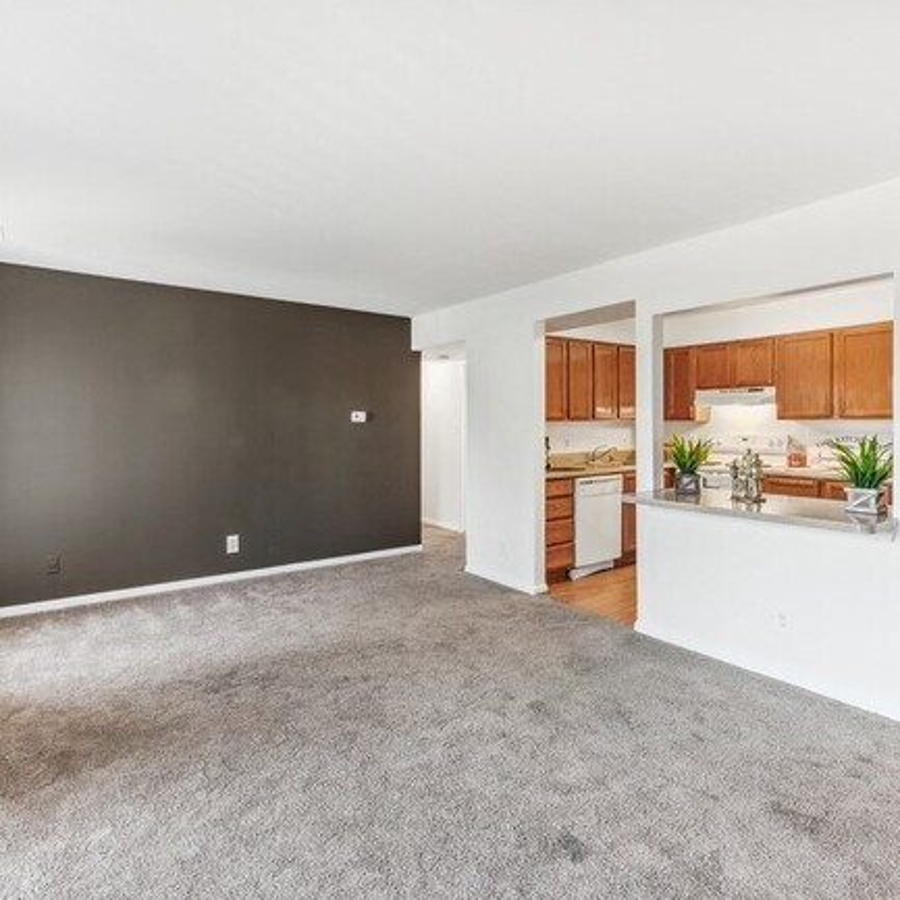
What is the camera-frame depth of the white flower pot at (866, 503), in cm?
291.4
